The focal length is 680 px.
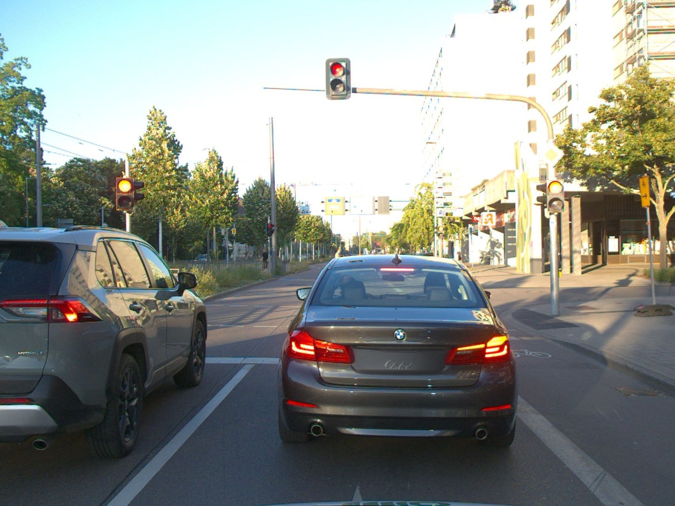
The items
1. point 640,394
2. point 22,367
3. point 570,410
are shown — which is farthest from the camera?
point 640,394

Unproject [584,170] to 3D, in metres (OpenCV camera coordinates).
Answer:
(12.51, -3.96, 34.13)

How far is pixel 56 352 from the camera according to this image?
4320 mm

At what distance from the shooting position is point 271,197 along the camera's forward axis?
5173 centimetres

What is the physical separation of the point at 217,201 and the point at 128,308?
2949cm

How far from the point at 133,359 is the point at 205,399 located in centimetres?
217

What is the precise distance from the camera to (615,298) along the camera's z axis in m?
20.6

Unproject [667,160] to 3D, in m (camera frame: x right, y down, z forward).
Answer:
(15.63, -4.17, 31.74)

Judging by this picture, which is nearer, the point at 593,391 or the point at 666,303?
the point at 593,391

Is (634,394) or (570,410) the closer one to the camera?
(570,410)

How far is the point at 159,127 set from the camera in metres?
26.6

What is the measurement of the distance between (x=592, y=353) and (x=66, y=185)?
78.0m

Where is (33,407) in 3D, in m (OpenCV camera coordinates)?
(-1.82, 0.88, 4.15)

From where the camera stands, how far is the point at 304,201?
247ft

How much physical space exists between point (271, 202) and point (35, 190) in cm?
3224

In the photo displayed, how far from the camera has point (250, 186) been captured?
52048 millimetres

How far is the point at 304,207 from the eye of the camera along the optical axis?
75.4 m

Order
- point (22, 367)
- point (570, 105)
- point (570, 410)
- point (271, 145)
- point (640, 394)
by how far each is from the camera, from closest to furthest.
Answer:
point (22, 367), point (570, 410), point (640, 394), point (271, 145), point (570, 105)

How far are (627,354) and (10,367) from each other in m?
7.93

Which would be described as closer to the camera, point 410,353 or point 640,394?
point 410,353

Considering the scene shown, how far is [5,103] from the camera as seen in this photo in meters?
70.9

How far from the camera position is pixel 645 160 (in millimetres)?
35888

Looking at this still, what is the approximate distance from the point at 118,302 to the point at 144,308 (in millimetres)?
578
